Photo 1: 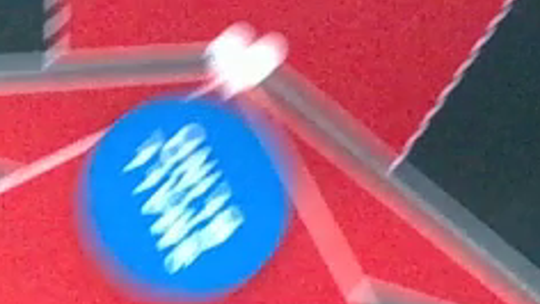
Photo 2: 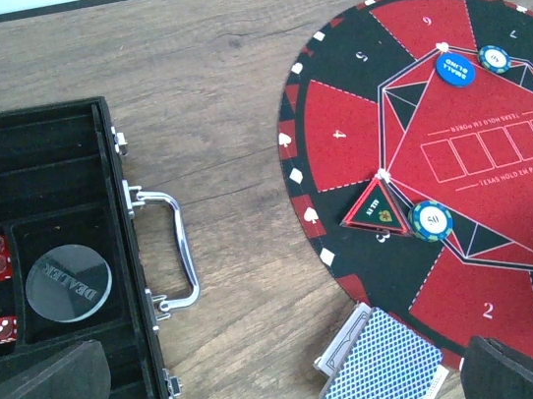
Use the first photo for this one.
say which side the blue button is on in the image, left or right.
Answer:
left
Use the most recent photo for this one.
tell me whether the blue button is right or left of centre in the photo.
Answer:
right
